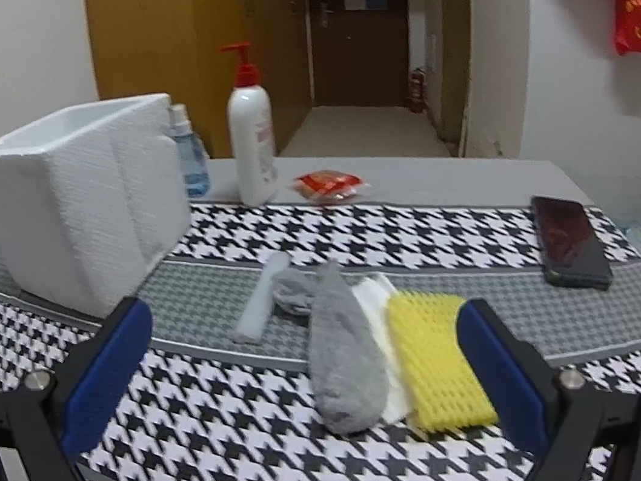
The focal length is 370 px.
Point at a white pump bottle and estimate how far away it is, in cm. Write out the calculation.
Position in the image: (251, 146)
Edge pixels: (241, 42), (259, 204)
Span in pixels = sqrt((259 - 241)^2 + (204 - 42)^2) = 163 px
Physical span ≈ 19.8 cm
Distance = focal length * physical span / span in pixels = 370 * 19.8 / 163 = 44.9 cm
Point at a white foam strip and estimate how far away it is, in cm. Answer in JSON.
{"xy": [260, 303], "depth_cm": 29.5}
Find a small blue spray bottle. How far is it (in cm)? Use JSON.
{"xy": [191, 161], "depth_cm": 49.0}
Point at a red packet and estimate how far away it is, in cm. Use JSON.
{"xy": [327, 185], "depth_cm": 45.5}
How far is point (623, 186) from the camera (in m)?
1.170
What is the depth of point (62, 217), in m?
0.239
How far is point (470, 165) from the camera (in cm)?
53.5
